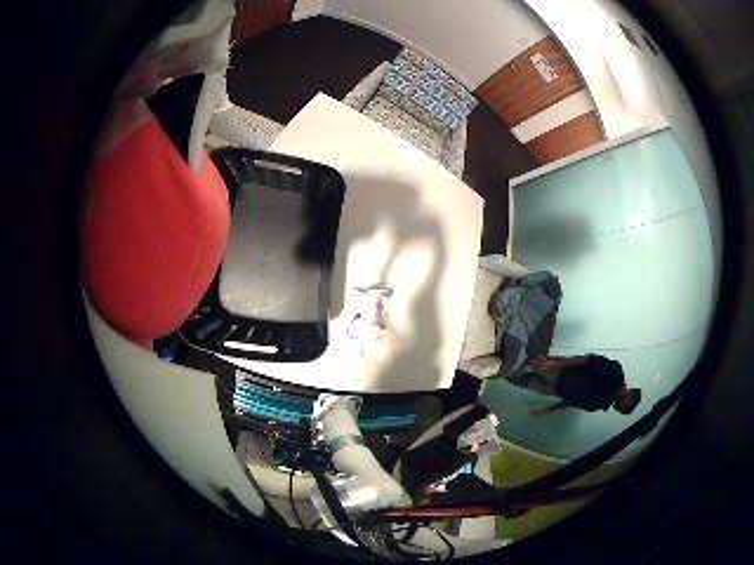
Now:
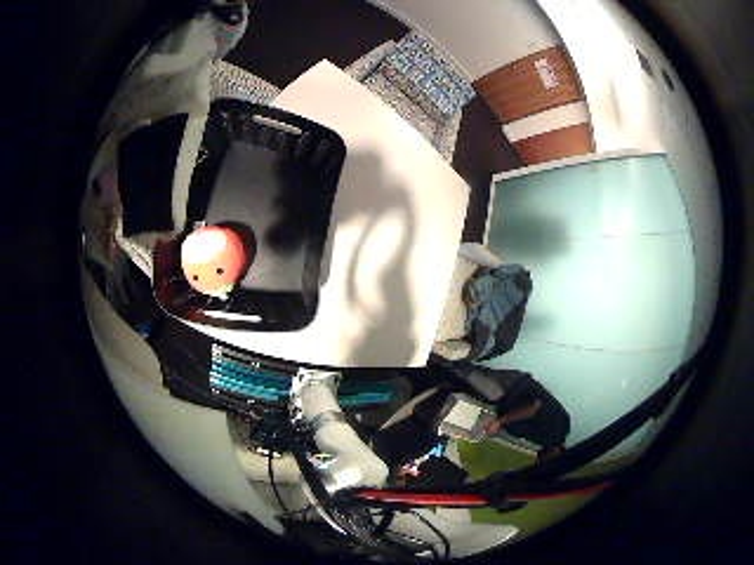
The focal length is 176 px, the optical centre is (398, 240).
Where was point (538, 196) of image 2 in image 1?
[557, 195]
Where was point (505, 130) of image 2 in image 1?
[514, 133]
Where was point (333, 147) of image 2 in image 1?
[334, 183]
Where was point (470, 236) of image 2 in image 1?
[491, 248]
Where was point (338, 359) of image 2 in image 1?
[362, 383]
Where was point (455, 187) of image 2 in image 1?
[468, 201]
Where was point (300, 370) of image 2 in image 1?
[321, 396]
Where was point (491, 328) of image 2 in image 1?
[521, 340]
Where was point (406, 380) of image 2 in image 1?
[435, 400]
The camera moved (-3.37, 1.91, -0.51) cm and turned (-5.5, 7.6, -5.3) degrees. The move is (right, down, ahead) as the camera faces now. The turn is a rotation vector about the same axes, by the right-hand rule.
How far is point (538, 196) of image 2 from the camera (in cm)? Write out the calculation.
Same point in image 1: (557, 195)
Lens distortion: too large to triangulate
Estimated depth ≈ 197.1 cm
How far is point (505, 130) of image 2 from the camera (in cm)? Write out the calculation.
Same point in image 1: (514, 133)
Lens distortion: too large to triangulate
Estimated depth ≈ 365.6 cm
